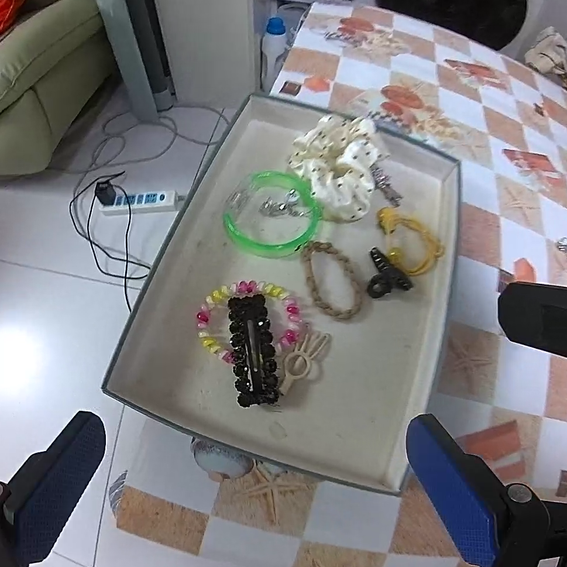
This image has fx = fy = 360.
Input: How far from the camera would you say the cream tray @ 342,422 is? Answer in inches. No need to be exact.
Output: Approximately 10in
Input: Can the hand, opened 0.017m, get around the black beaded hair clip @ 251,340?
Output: No
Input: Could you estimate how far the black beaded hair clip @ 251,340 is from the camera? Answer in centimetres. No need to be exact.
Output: Approximately 25cm
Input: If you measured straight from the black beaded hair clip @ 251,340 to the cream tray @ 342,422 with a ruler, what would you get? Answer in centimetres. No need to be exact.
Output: Approximately 9cm
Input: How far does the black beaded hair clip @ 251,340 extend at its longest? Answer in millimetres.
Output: Approximately 77mm
